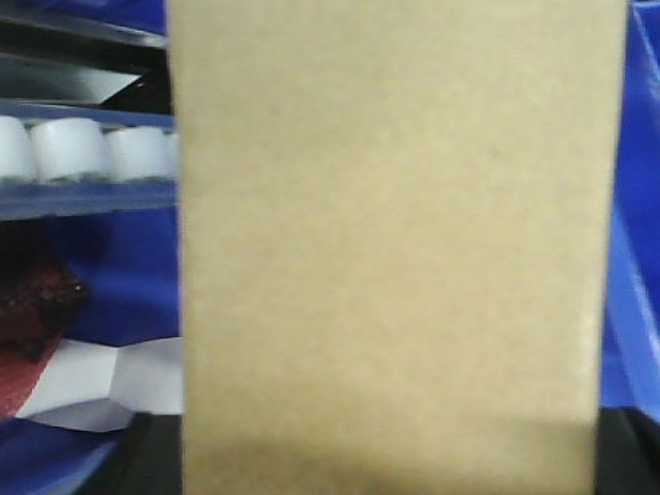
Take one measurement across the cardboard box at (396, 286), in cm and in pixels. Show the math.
True span ≈ 5.1 cm
Opposite edges: (183, 286), (603, 286)
Apparent span = 603 - 183 = 420 px
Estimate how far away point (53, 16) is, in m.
0.770
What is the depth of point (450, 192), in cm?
7.6
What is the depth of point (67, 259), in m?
0.782
